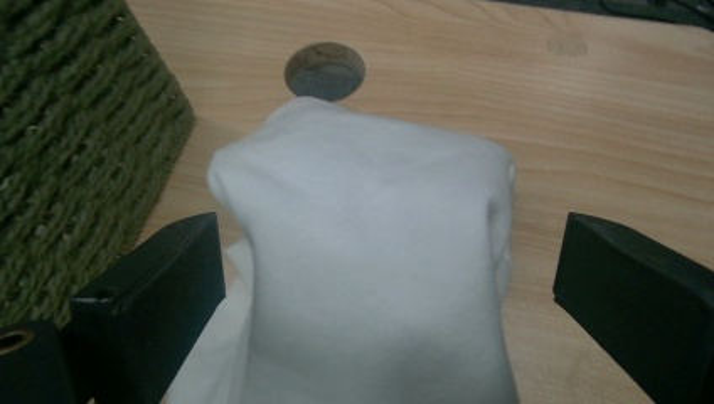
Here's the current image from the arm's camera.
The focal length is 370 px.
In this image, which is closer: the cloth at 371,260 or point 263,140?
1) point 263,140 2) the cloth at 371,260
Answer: 2
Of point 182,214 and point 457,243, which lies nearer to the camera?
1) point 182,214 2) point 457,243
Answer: 2
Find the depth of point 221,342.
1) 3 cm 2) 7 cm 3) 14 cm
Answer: 3
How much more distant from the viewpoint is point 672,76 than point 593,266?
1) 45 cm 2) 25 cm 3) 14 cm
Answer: 3
